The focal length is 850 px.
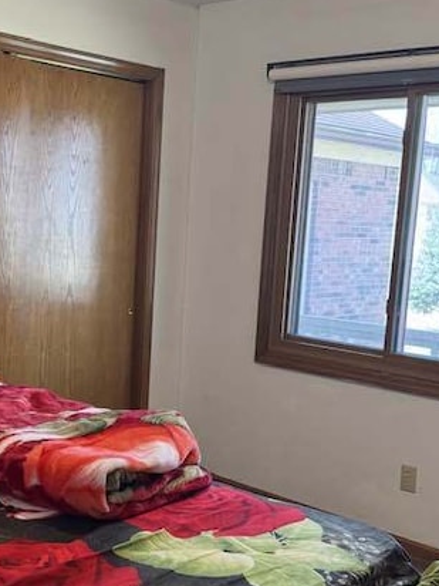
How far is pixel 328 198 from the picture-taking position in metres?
4.03

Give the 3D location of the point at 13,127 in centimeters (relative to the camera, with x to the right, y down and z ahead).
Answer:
(-89, -72, 363)

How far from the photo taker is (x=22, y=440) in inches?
81.8

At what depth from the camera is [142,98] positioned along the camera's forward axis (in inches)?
165

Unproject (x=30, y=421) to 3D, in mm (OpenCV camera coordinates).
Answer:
(-530, 361, 2333)

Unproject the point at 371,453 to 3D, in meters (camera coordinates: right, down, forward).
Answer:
(0.67, 0.71, 3.80)

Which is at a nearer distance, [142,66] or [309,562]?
[309,562]

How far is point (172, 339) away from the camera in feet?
14.7

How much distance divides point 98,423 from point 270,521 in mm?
543

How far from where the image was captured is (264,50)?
4.12 meters

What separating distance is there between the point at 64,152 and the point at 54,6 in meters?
0.63

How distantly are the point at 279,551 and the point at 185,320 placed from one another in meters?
2.69

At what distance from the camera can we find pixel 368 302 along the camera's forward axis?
391cm

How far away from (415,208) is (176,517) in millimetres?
2156

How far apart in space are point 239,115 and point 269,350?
116 cm

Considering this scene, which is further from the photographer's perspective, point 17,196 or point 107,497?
point 17,196

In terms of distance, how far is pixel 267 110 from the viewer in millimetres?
4131

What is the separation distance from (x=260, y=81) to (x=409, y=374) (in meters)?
1.56

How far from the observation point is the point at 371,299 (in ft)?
12.8

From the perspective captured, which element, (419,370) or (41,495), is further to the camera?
(419,370)

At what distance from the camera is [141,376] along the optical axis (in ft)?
14.1
